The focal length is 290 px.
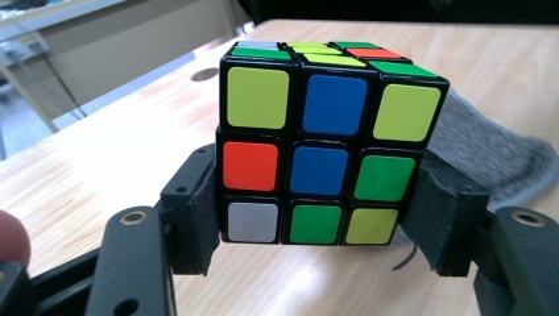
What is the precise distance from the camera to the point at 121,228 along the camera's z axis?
6.6 centimetres

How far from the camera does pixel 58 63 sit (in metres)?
1.26

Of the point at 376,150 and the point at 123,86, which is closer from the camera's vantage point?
the point at 376,150

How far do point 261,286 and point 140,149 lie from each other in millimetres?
228

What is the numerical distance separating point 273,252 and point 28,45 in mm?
1514

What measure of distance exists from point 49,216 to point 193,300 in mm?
188

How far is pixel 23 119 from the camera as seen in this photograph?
2.23 metres

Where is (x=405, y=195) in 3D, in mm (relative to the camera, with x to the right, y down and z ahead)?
(38, 11, 87)

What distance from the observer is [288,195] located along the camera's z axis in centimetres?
9.0

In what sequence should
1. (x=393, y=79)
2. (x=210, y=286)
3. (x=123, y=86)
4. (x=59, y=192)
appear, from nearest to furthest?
(x=393, y=79), (x=210, y=286), (x=59, y=192), (x=123, y=86)

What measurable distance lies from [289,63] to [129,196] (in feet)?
0.80

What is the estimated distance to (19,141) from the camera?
192.7 cm

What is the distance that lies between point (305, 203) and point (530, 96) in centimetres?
28.6

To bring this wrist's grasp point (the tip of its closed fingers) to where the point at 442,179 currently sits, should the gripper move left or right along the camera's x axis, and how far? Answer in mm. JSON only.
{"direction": "right", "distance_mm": 33}

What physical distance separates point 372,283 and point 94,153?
0.33 m

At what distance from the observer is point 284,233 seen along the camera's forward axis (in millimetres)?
92

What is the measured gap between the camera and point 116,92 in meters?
1.46

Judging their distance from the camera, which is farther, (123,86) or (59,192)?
(123,86)

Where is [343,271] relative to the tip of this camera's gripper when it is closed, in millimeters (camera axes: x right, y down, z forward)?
(29, 61, 56)

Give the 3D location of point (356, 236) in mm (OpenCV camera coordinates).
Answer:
(25, 26, 93)

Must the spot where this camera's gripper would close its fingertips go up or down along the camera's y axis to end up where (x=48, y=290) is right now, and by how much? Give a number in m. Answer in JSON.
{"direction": "down", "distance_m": 0.020}

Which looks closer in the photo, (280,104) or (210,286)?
(280,104)

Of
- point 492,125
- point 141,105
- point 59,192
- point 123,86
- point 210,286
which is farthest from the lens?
point 123,86

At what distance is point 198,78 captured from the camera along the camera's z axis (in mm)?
454

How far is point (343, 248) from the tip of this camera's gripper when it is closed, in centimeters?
9.0

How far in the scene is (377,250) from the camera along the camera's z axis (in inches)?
6.92

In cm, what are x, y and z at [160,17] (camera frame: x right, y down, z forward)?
(-62.3, -73.5, 148.8)
